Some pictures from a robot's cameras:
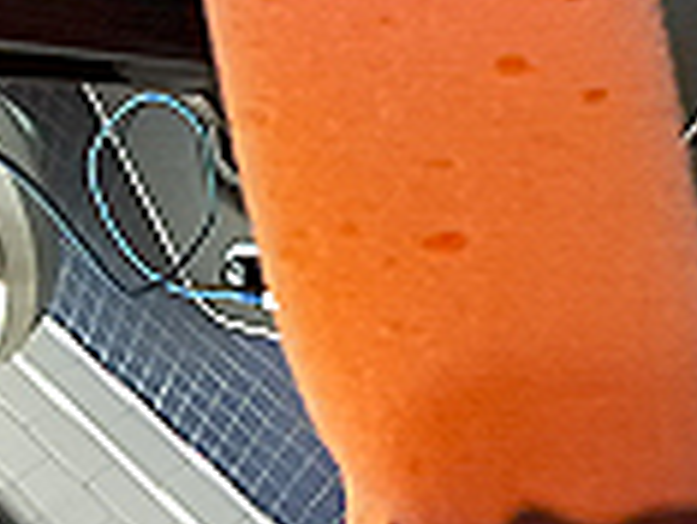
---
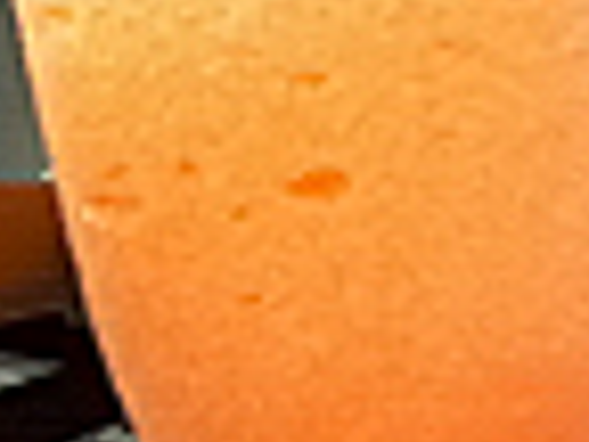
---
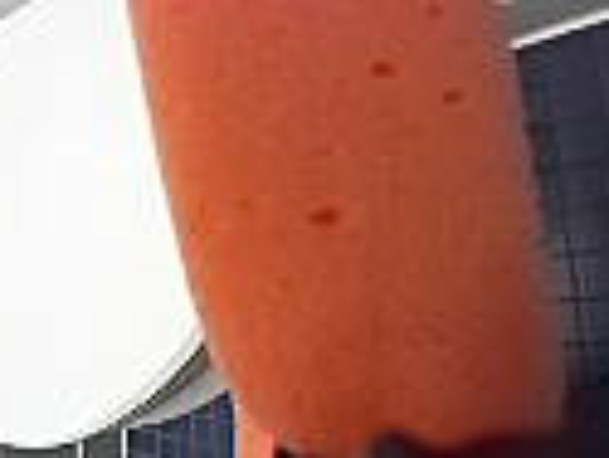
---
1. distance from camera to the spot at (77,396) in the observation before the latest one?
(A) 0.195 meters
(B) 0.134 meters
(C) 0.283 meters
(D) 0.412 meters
(A) 0.195 meters
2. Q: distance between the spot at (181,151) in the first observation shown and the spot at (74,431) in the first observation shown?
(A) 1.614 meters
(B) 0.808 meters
(B) 0.808 meters
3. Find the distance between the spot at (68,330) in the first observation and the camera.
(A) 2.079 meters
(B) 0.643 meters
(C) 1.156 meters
(C) 1.156 meters
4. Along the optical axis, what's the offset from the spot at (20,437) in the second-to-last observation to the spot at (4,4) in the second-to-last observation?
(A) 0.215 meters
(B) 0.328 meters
(B) 0.328 meters
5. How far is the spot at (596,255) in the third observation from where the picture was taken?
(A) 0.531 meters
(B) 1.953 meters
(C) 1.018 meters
(A) 0.531 meters
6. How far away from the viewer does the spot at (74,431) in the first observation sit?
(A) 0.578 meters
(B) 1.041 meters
(B) 1.041 meters
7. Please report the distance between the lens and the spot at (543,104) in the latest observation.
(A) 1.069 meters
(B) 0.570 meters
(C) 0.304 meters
(B) 0.570 meters
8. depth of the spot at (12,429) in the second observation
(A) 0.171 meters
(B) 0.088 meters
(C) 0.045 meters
(A) 0.171 meters
